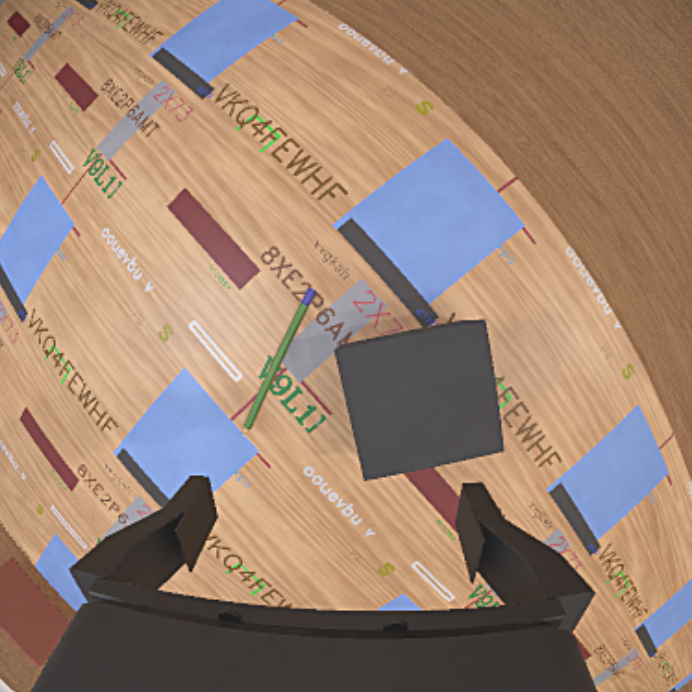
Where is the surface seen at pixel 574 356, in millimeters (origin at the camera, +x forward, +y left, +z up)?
(299, -197, -2)

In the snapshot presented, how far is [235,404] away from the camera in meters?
0.319

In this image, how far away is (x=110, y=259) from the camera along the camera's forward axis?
319 millimetres

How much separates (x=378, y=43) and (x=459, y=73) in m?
0.309

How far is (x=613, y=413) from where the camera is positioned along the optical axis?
0.980 ft

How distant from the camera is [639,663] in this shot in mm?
310

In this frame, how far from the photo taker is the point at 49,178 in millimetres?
319

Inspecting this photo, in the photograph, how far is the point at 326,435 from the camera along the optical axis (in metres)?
0.316

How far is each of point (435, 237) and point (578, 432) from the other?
0.211 metres

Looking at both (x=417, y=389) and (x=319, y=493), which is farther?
(x=319, y=493)

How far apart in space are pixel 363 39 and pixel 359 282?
0.792ft

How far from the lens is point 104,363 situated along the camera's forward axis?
32.5 centimetres

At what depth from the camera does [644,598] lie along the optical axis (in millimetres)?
305

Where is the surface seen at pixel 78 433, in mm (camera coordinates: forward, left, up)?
(333, 278, -79)

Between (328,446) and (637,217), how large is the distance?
1.475 meters

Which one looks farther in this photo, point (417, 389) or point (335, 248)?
point (335, 248)

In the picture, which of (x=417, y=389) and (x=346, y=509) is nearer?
(x=417, y=389)
